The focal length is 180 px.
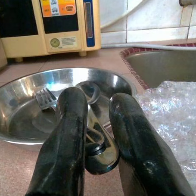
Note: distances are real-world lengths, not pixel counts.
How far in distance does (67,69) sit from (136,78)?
4.51 inches

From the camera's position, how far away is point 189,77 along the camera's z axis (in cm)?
50.4

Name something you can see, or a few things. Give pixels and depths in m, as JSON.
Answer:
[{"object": "spoon", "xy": [91, 90], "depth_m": 0.234}, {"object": "fork", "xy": [45, 98], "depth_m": 0.222}]

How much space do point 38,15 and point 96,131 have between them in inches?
12.82

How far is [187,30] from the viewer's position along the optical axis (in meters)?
0.533

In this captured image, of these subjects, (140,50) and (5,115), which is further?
(140,50)

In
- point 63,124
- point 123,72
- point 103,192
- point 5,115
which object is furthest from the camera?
point 123,72

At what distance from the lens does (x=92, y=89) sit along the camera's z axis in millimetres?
234

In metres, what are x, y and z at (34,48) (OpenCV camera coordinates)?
(-0.136, -0.106, 0.360)

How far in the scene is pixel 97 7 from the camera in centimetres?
34.7

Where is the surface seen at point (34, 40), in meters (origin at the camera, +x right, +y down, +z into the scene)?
(-0.133, -0.120, 0.353)

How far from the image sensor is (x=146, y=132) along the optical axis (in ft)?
0.215

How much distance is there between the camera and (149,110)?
0.467 ft

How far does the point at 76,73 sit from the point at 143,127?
19.6 centimetres

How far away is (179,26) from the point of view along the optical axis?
52.8cm

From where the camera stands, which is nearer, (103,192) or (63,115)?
(63,115)

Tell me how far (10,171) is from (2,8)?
0.322 m

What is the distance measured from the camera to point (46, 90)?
0.764 ft
